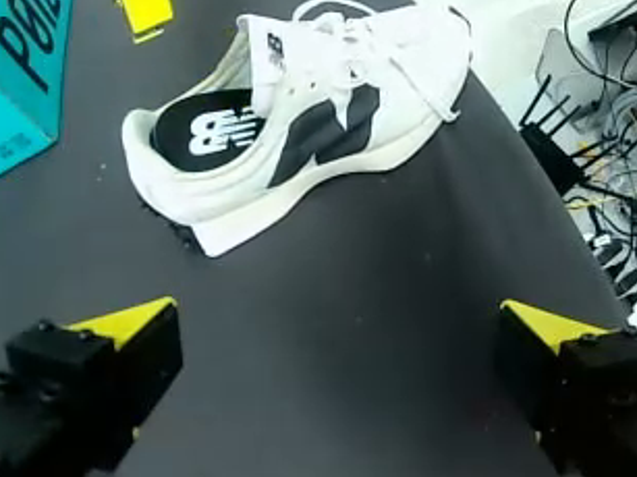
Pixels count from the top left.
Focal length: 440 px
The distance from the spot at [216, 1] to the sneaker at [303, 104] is 27.7 cm.
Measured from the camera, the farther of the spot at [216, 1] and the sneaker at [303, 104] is the spot at [216, 1].
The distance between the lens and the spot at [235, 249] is 33.6 cm.
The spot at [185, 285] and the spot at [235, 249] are 4.9 cm apart.
